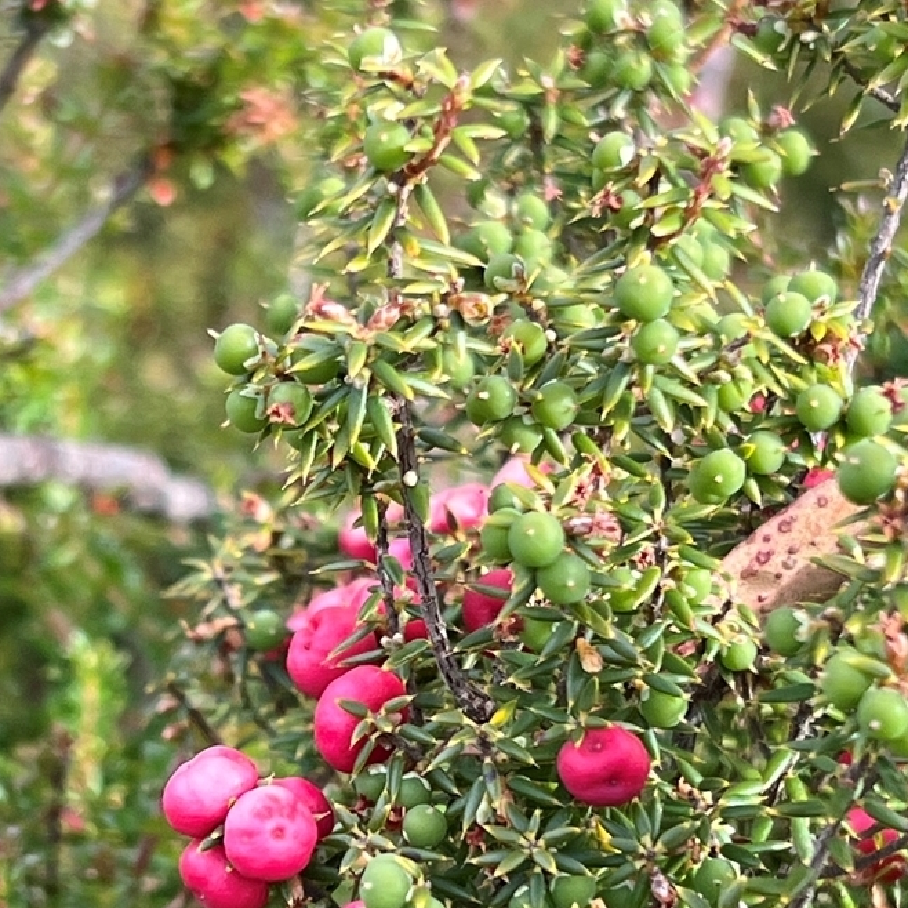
What is the true 3D distance from point (525, 305) to the blurred branch at (893, 207)? Give it in centimetres. Round it. About 4 cm
Give me the depth of the cluster of pink berries at (242, 830). Give it in centimetres. Round it. About 17 cm
Tell me the distance from the viewpoint to the blurred branch at (893, 207). Give it in centimetres. Round it. About 19 cm
How far into the scene is point (674, 471), counting from the camera? Give it in centimetres. Round it. About 19 cm
What is the distance between the camera and the ripe pink fruit at (345, 721)? Give it in centimetres. Round it. About 18 cm
Distance between the cluster of pink berries at (242, 830) and the brown stem at (427, 581) please
Give it in centimetres. Round it. About 3 cm
